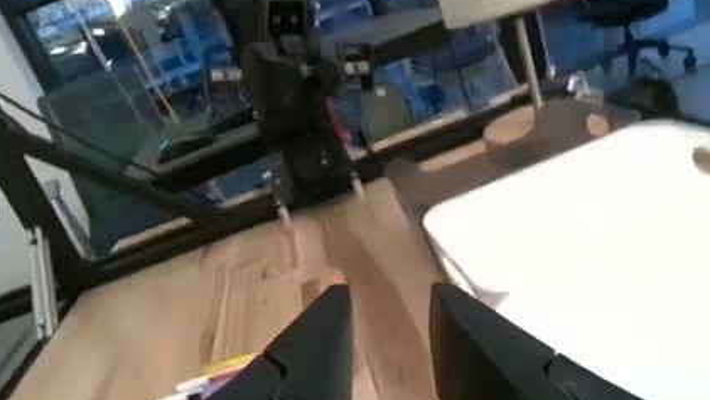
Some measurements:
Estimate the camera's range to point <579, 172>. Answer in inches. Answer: Roughly 16.3 in.
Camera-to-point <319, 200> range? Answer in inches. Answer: Roughly 29.7 in.
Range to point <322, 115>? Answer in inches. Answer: Roughly 29.3 in.
